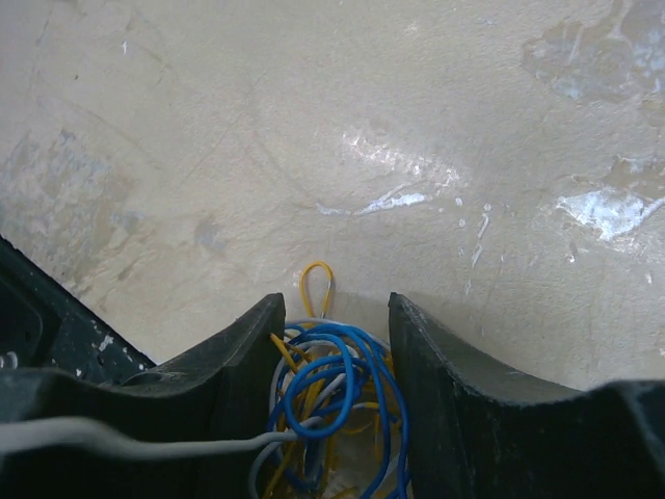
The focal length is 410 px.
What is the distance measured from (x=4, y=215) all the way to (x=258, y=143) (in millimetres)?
207

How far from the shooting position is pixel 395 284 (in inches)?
6.09

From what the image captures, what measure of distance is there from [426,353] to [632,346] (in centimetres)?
7.6

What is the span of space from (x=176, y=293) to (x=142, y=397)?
16.8cm

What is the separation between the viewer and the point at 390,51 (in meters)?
0.165

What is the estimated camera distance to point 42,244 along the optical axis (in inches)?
9.88

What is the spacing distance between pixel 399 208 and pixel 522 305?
56 millimetres

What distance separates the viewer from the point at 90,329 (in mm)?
220

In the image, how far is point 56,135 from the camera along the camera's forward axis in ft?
0.839

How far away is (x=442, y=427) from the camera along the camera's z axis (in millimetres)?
76

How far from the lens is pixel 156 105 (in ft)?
0.721

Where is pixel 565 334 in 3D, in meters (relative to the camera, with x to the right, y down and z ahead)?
(0.072, 0.025, 0.129)

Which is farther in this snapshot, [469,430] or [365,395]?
[365,395]

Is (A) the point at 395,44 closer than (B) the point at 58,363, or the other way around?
(A) the point at 395,44

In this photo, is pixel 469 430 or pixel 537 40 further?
pixel 537 40

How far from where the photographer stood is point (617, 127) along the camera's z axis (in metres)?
0.129

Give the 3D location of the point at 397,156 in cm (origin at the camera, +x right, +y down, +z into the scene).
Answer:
(2.2, -3.9, 15.9)

